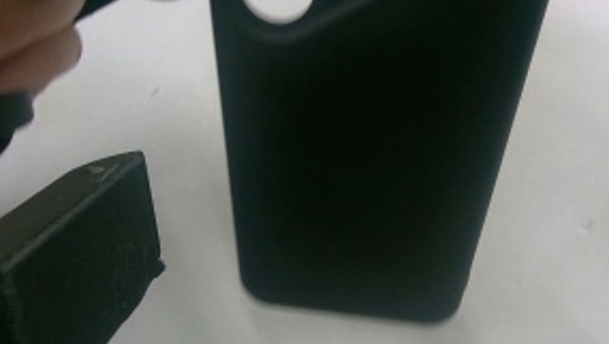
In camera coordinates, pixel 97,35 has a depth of 41.4 centimetres.
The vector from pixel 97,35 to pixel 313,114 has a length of 36.0 centimetres.
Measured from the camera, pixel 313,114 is 11.7 centimetres away.
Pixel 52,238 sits 6.6 centimetres from the camera.
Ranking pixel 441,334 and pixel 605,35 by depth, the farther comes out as pixel 605,35.
